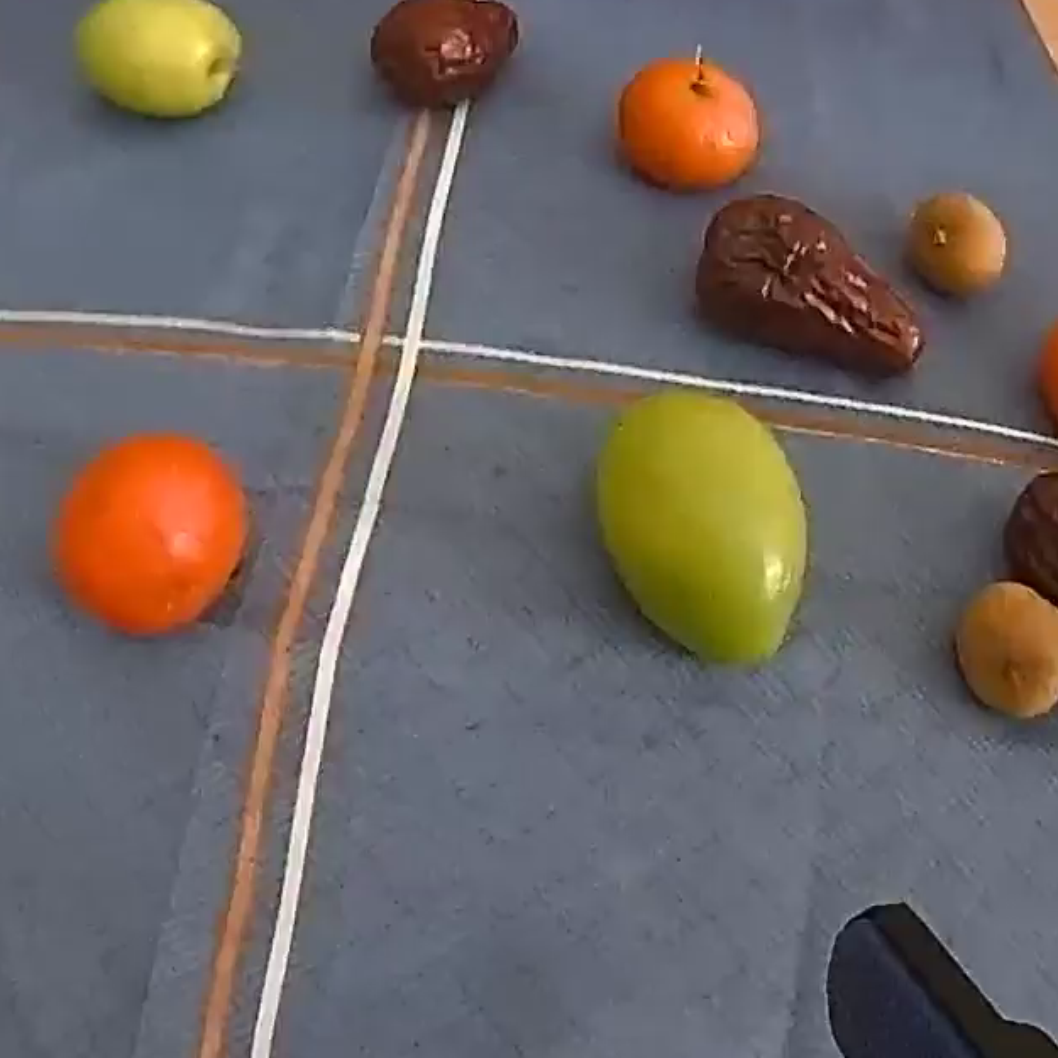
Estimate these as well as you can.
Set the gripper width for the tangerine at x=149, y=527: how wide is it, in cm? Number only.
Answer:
3.6
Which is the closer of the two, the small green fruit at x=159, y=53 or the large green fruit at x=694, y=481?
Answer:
large green fruit
